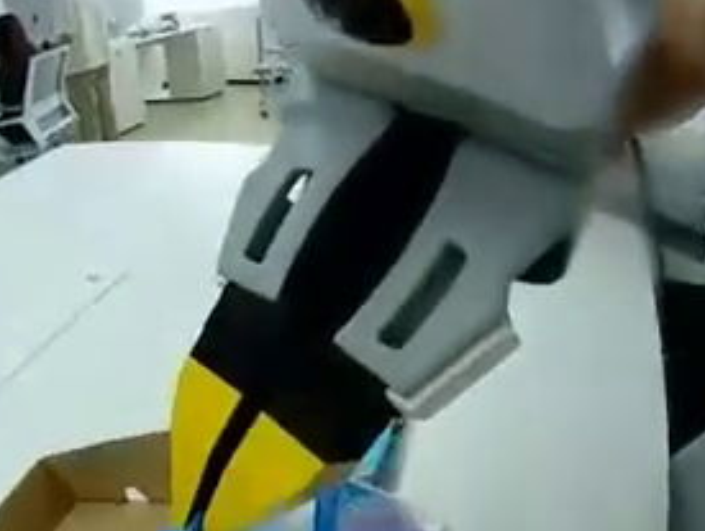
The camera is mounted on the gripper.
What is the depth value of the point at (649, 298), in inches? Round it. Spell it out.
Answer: Twenty-three inches.
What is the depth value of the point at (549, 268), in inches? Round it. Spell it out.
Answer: Five inches.
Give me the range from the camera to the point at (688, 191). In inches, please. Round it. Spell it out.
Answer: Fifty-six inches.
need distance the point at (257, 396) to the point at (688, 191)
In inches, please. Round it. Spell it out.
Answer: Sixty-six inches.
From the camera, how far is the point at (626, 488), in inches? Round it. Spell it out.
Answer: Thirteen inches.
